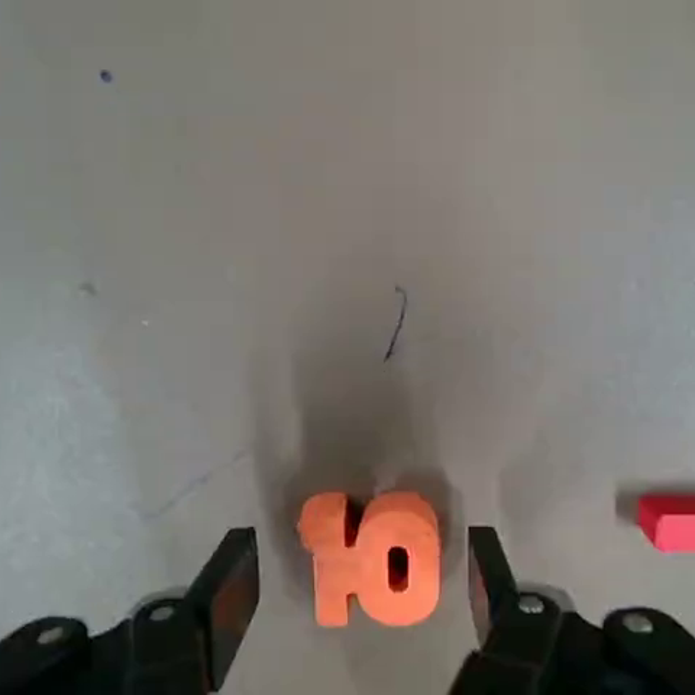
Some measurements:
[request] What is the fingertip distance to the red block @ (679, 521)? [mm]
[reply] 88 millimetres.
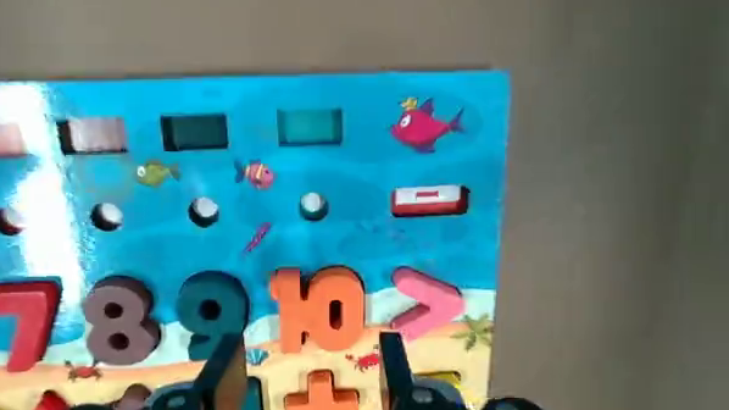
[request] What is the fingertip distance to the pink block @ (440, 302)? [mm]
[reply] 74 millimetres.
